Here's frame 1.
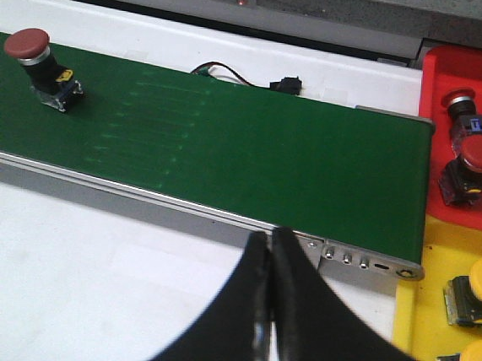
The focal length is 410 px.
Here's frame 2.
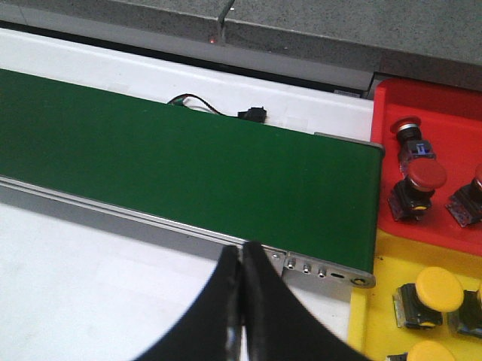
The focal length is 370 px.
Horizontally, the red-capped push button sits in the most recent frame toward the right.
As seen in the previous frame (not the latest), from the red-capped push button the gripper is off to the right.
